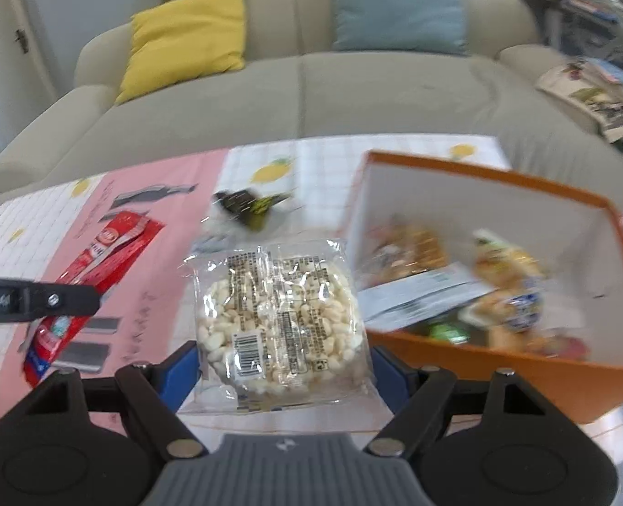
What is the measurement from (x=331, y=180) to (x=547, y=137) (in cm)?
54.2

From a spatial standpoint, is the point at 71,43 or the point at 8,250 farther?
the point at 71,43

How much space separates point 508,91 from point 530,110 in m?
0.08

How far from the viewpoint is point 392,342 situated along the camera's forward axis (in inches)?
7.97

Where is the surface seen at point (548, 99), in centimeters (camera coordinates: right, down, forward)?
(67.6, -43.9, 72.5)

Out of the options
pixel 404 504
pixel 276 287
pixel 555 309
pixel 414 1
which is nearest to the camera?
pixel 404 504

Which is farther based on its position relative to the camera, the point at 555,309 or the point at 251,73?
the point at 251,73

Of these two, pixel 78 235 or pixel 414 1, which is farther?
pixel 414 1

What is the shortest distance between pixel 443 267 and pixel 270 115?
1.746 feet

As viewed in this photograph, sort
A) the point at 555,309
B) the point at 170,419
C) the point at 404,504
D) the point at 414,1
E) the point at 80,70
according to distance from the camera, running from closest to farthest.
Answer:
the point at 404,504 < the point at 170,419 < the point at 555,309 < the point at 414,1 < the point at 80,70

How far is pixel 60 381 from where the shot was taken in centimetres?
6.6

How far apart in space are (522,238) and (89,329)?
541 millimetres

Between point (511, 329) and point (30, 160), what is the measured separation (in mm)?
1157

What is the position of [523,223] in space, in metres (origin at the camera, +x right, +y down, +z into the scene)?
(0.244, -0.036, 0.339)

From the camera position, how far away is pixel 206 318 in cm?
13.0

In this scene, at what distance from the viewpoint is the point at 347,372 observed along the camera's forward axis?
12.0 cm

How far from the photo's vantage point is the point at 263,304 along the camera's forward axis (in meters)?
0.14

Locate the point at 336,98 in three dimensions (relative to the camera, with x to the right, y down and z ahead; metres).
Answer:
(0.060, -0.347, 0.716)

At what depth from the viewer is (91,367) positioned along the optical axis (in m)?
0.32

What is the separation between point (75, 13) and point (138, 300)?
1.61 meters

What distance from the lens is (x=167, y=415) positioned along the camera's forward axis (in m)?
0.06

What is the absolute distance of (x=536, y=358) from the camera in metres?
0.17

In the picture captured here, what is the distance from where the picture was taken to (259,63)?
0.96m
